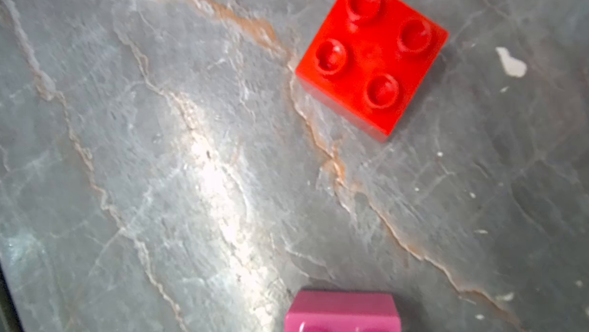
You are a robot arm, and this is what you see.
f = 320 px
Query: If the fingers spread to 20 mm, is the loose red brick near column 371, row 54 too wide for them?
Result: Yes
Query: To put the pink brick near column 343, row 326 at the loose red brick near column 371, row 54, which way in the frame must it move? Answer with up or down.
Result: Up
